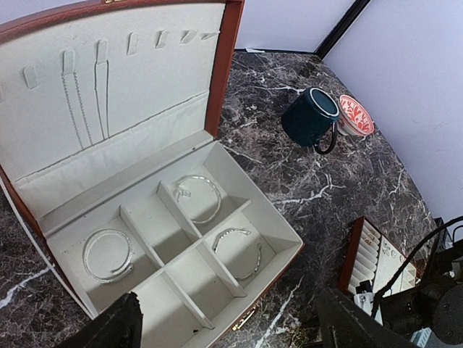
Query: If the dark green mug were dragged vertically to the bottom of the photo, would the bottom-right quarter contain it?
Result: yes
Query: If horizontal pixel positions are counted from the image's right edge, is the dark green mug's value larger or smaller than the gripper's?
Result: smaller
